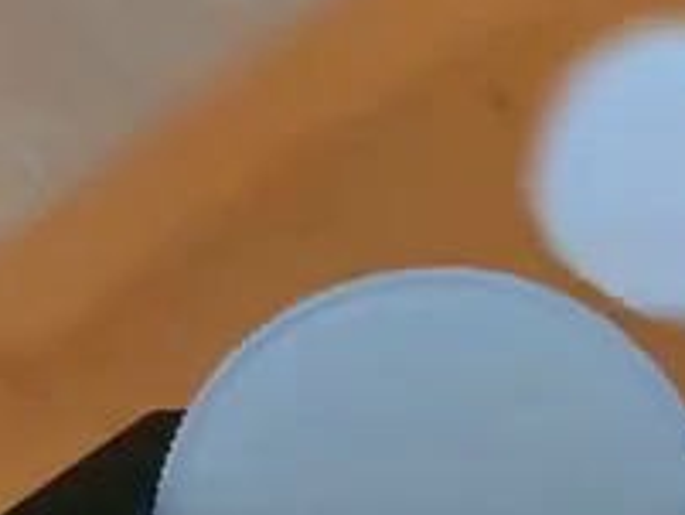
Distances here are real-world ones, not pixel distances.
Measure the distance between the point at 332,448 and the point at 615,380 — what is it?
22 millimetres

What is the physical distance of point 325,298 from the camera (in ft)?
0.287

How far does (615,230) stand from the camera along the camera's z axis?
6.62 inches

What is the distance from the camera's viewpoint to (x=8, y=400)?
261 millimetres

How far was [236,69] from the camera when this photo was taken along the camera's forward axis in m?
0.247

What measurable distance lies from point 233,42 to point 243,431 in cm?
17.4

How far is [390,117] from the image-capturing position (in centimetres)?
24.1

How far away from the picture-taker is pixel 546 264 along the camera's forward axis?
9.29 inches

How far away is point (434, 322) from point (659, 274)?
9.0cm

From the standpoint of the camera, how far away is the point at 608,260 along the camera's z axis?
169 millimetres

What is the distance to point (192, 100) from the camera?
24.9 centimetres

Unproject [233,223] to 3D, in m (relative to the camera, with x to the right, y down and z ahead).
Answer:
(-0.025, -0.008, 0.249)

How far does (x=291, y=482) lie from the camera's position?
84mm

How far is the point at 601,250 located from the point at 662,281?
10 mm

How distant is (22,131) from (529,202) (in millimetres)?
118

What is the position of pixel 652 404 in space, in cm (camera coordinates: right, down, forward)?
(2.3, 1.1, 8.5)

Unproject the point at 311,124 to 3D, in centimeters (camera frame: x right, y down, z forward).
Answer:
(-0.7, -2.9, 24.4)

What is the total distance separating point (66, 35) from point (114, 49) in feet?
0.040
